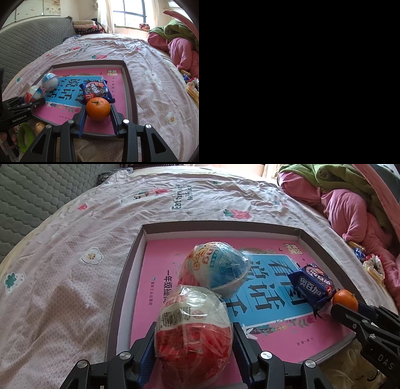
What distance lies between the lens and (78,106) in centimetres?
15.4

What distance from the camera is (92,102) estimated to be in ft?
0.342

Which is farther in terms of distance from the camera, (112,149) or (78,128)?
(112,149)

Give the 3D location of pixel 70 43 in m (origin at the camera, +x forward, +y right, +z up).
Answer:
(0.645, -0.286, 0.435)

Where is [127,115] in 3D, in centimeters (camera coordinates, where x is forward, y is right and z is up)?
(12.4, 5.3, -5.1)

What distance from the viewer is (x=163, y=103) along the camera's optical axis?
0.443 feet

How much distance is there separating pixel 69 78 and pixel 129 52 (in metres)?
0.339

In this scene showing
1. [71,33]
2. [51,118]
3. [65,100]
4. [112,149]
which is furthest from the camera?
[71,33]

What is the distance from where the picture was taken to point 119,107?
141 millimetres

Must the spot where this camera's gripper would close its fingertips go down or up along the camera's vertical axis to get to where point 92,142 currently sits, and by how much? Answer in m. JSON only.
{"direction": "down", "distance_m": 0.052}

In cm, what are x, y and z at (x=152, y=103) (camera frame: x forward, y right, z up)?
(14.1, 12.2, -3.6)

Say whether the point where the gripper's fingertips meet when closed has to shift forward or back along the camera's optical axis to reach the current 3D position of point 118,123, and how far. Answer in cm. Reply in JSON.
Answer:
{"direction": "back", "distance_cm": 5.7}

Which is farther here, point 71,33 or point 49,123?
point 71,33

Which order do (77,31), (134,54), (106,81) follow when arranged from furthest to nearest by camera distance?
(77,31) > (134,54) > (106,81)

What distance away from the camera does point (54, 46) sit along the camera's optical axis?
85.4cm

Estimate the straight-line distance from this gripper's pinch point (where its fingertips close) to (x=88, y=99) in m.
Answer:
0.025

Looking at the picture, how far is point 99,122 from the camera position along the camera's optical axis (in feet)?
0.404

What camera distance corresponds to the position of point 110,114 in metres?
0.103

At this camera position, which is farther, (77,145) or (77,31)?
(77,31)

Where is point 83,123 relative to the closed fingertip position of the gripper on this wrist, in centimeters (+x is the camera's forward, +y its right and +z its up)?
(-4.7, -2.0, -0.6)

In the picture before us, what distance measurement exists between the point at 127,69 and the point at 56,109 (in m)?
0.201

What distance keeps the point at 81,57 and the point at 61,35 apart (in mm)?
1073

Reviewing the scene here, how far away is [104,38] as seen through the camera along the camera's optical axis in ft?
2.100

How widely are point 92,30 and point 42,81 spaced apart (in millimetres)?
1789

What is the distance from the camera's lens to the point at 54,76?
0.182m

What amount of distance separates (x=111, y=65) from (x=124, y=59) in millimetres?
112

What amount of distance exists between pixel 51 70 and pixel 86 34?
166.2 centimetres
